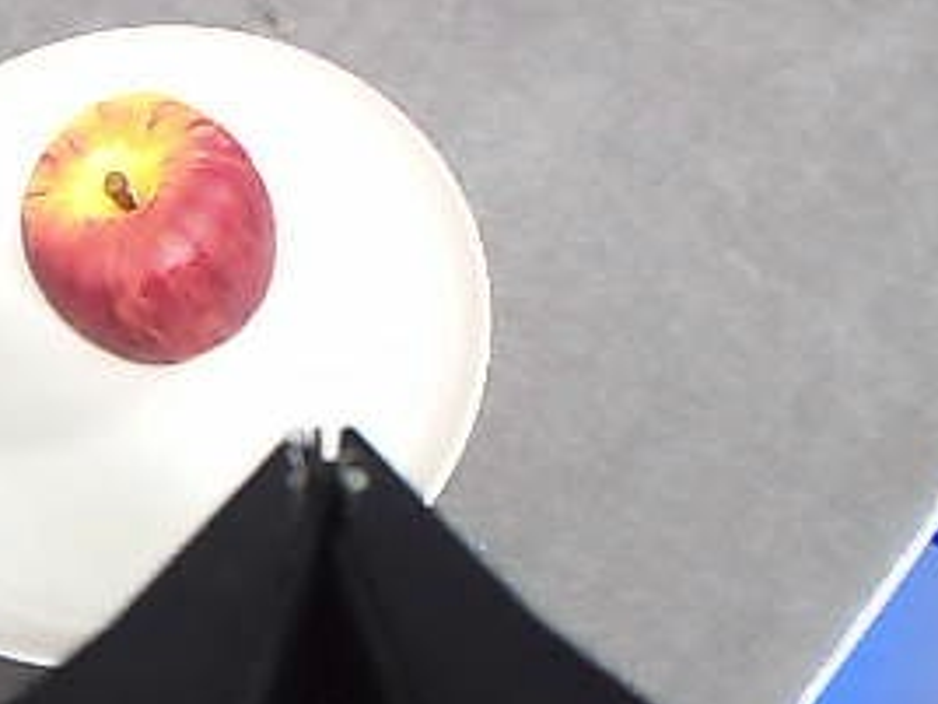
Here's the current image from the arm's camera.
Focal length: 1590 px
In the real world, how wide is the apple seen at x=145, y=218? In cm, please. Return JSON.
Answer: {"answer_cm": 8}
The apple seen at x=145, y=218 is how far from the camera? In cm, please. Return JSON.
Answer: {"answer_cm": 45}
